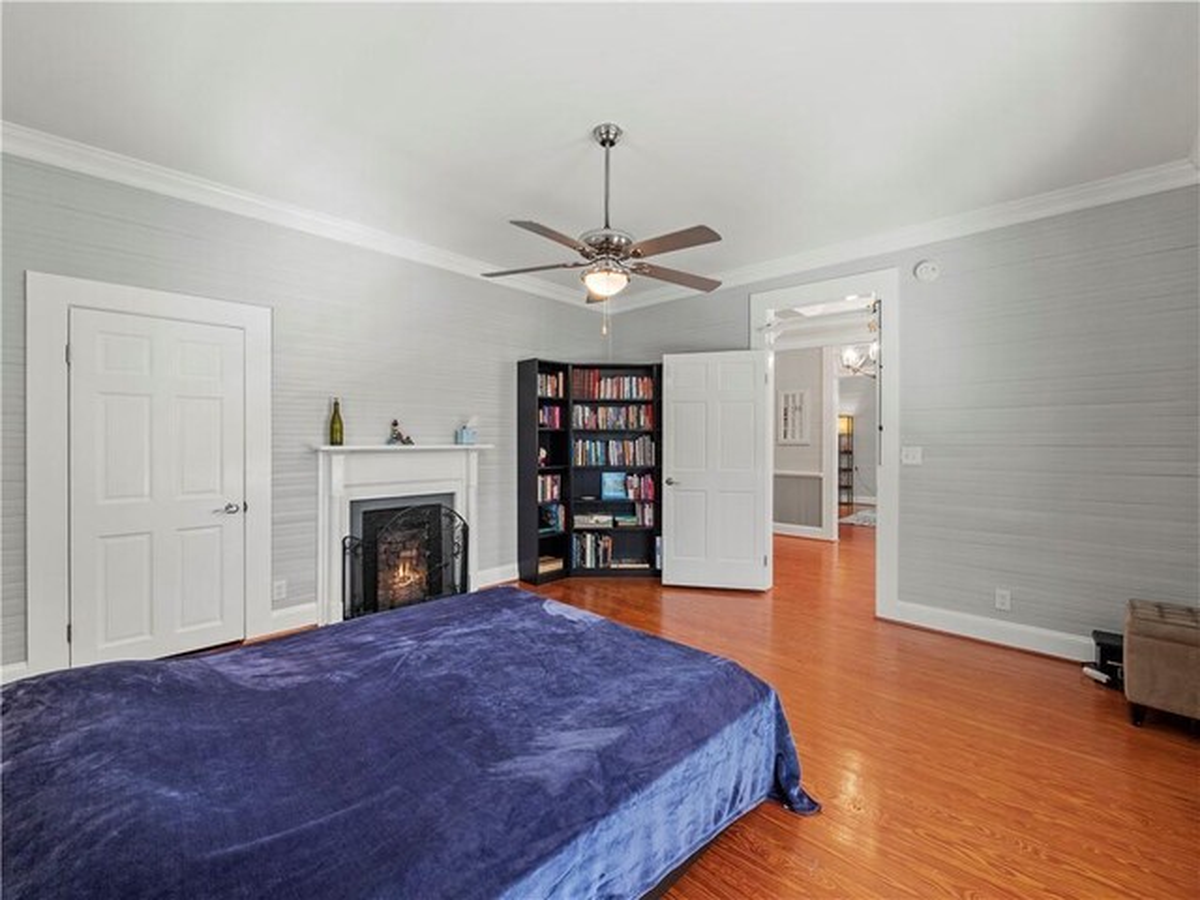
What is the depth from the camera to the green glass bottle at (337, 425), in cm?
369.7
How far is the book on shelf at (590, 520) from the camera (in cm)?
517.6
